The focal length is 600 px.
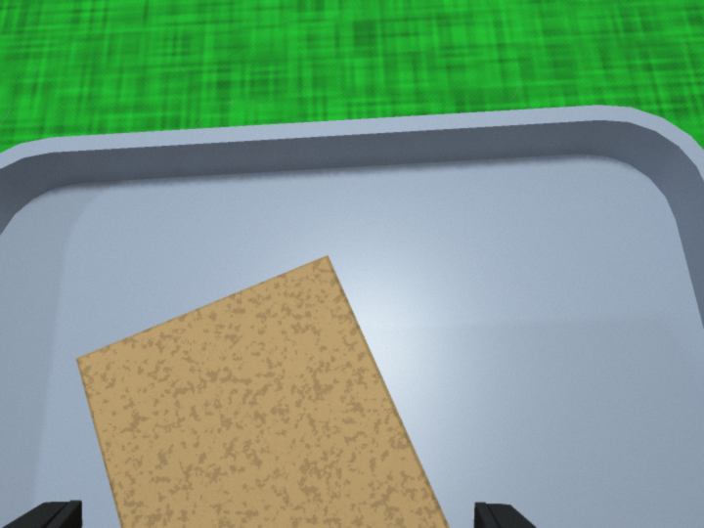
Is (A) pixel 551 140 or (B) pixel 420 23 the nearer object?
(A) pixel 551 140

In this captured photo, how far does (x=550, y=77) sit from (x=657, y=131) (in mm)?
52

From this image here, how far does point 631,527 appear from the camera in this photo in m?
0.171

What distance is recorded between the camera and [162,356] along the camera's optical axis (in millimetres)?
121

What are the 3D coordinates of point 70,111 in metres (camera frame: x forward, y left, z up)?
(0.229, 0.108, 0.059)

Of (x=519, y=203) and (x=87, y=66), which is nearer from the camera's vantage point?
(x=519, y=203)

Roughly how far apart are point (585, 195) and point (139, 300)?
15.7 centimetres

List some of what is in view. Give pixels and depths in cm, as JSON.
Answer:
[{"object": "tray", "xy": [445, 272], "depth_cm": 19.9}, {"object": "box", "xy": [256, 417], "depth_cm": 11.6}]

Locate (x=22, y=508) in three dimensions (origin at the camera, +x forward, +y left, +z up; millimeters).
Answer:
(178, 98, -73)

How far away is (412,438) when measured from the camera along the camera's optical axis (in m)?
0.181

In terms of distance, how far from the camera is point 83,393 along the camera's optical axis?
0.620 feet

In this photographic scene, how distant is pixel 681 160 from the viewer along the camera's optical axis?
0.191m

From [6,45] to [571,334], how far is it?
0.243 meters

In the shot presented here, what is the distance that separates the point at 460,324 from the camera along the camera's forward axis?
19.3 centimetres

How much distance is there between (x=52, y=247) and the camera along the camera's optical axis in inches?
8.13

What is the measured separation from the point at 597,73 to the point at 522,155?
0.050 meters

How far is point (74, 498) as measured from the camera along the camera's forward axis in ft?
0.585

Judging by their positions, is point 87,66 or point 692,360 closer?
point 692,360
